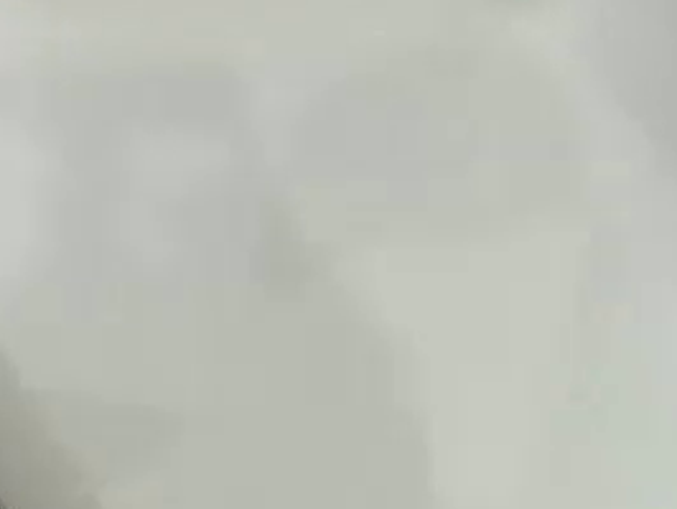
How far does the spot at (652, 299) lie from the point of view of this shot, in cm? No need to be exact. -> 26 cm
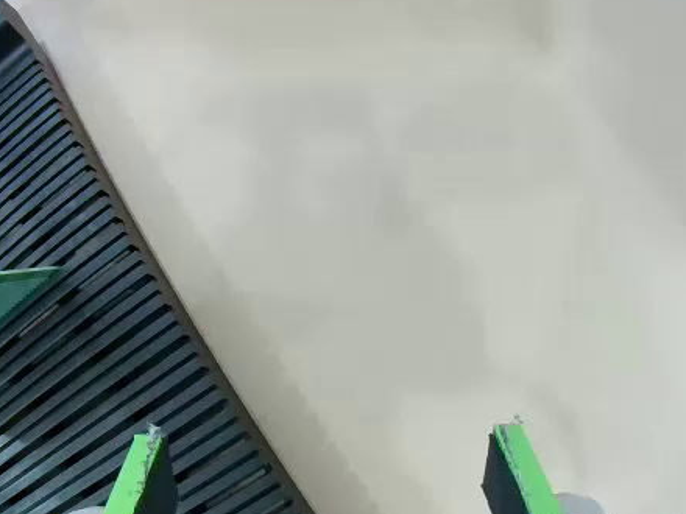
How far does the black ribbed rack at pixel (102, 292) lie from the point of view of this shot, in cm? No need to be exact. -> 23 cm
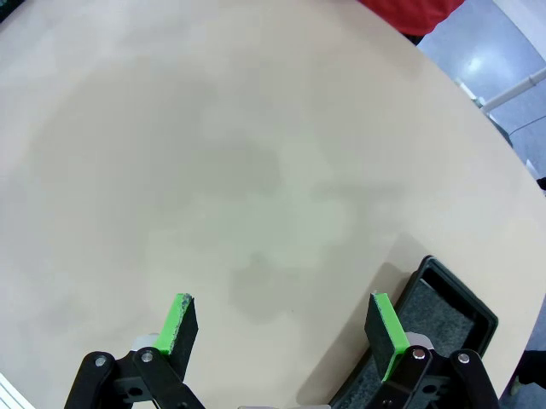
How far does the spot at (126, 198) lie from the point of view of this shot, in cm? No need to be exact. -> 24 cm
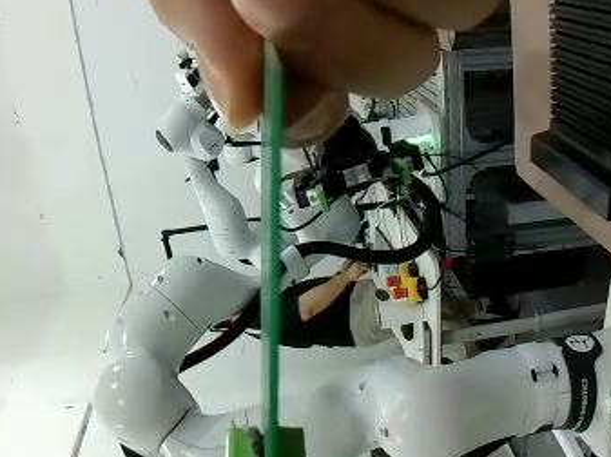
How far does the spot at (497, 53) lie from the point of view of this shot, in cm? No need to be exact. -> 165 cm
